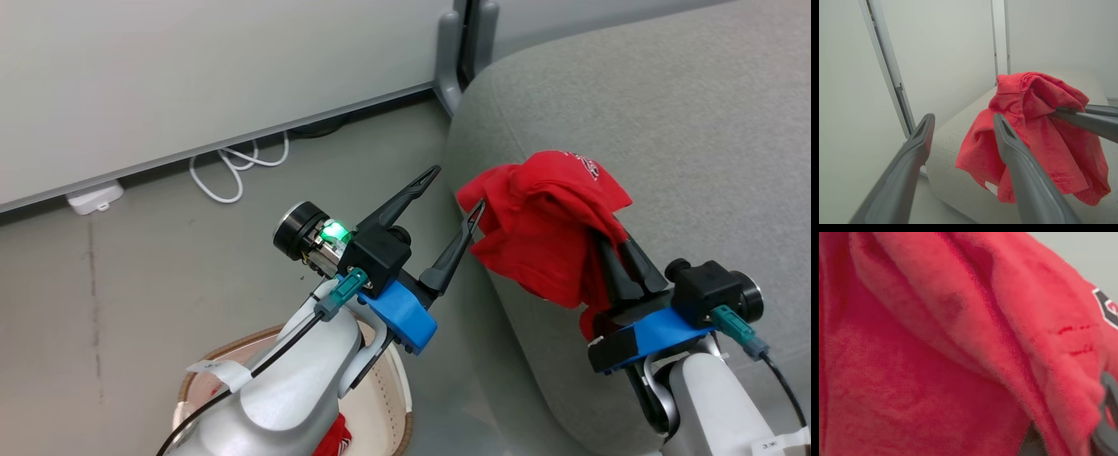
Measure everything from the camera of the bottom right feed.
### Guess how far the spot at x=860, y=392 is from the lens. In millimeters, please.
115 millimeters

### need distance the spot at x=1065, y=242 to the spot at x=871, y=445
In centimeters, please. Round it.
61 centimeters

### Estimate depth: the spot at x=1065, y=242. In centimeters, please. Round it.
65 centimeters

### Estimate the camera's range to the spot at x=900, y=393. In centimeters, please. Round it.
11 centimeters

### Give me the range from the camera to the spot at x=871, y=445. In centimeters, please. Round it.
12 centimeters

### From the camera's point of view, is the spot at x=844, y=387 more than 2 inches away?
Yes

